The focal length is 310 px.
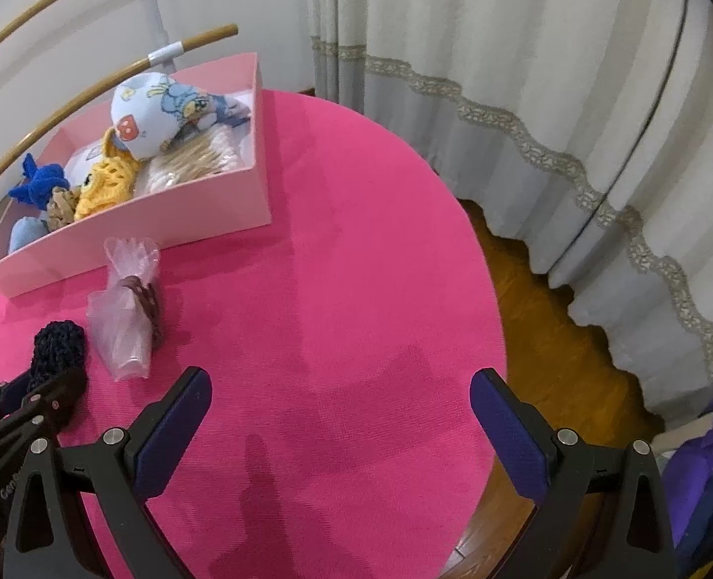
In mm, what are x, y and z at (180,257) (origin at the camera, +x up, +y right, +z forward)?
(20, -110, 172)

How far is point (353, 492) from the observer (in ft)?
0.381

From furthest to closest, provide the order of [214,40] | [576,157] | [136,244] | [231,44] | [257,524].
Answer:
[231,44]
[214,40]
[576,157]
[136,244]
[257,524]

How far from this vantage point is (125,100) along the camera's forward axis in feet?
0.486

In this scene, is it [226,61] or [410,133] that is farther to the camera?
[410,133]

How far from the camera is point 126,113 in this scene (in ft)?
0.486

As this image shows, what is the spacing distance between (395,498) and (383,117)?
4.281ft

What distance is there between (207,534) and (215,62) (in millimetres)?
399

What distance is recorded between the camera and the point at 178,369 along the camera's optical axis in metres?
0.139

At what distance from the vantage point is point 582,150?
0.604 meters

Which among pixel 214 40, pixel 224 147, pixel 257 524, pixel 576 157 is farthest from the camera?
pixel 214 40

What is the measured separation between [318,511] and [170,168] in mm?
227

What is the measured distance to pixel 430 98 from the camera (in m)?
0.906

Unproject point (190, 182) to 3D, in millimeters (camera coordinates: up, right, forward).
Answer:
(56, -87, 140)

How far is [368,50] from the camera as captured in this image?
91.0cm

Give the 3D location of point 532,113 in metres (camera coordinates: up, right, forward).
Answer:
(0.472, 0.486, 0.645)

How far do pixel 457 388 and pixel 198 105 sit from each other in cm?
24.8

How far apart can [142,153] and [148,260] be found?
96mm

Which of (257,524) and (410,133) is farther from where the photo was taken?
(410,133)

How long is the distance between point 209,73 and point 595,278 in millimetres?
1053

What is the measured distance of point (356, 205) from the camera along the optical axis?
0.197 m

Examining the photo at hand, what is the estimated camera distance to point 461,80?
76.0 cm
